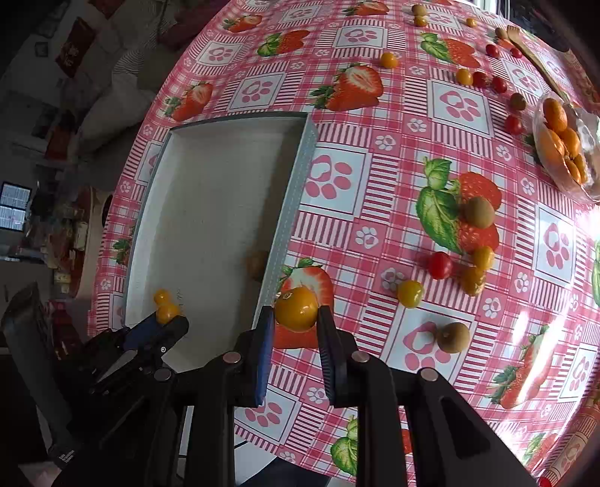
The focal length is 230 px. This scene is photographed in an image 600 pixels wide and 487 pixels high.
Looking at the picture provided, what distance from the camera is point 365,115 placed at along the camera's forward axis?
0.195 m

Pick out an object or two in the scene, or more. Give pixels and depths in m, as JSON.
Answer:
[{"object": "red tomato", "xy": [440, 265], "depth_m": 0.147}]

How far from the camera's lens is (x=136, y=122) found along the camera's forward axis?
1136 mm

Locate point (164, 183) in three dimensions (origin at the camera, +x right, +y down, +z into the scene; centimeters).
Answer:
(-18.1, -10.1, 27.5)

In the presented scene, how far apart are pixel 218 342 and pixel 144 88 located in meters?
1.190

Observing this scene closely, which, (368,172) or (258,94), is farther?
(258,94)

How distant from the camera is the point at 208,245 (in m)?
0.239

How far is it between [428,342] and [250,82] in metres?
0.376

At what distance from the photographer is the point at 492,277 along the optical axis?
14.1cm

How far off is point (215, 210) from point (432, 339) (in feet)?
0.817

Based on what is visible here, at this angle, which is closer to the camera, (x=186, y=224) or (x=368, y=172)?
(x=368, y=172)

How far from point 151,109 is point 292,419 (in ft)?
1.470

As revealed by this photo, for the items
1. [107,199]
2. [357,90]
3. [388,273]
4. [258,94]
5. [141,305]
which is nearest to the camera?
[388,273]

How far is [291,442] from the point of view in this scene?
18.6 centimetres

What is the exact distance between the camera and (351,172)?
0.643 ft

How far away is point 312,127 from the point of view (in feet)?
0.610

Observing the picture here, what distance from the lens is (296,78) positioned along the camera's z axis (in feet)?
0.754

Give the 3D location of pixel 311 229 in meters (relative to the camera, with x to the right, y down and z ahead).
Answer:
(0.015, -0.023, 0.204)
